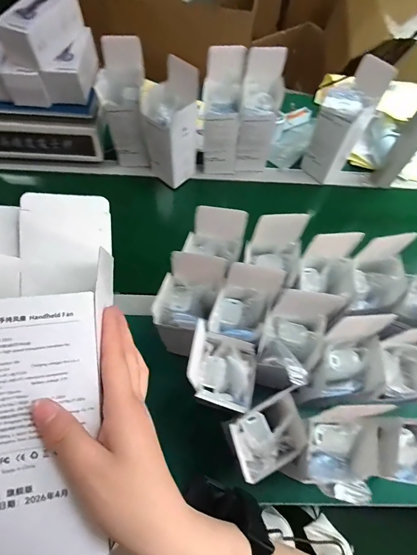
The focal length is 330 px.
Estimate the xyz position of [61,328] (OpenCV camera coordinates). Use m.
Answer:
(-0.092, 0.032, 0.203)

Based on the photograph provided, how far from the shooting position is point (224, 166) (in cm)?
75.8

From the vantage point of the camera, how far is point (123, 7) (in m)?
0.855

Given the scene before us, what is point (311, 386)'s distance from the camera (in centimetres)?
43.5

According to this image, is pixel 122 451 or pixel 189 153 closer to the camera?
pixel 122 451

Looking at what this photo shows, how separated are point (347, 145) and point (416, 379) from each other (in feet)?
1.652

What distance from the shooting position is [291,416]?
37.6 centimetres

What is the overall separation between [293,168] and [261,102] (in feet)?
0.696

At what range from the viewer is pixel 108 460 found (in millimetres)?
183

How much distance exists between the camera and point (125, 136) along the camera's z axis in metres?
0.701

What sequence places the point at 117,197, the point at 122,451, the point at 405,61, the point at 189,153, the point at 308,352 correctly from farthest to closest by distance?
the point at 405,61 > the point at 117,197 > the point at 189,153 > the point at 308,352 > the point at 122,451

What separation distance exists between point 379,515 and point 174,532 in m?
1.363

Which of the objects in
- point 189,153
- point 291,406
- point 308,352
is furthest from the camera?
point 189,153

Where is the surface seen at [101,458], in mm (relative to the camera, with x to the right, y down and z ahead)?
(-60, 102, 183)

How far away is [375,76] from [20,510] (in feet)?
2.554

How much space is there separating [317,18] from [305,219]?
1713 mm

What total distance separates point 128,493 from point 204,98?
648 mm

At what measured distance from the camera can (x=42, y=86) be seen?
0.663 meters

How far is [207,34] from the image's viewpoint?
998 millimetres

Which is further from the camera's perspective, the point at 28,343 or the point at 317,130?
the point at 317,130

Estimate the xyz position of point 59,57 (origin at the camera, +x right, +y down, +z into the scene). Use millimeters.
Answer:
(-293, -432, 639)

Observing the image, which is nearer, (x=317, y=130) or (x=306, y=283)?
(x=306, y=283)

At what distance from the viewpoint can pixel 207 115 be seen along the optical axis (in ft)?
2.116
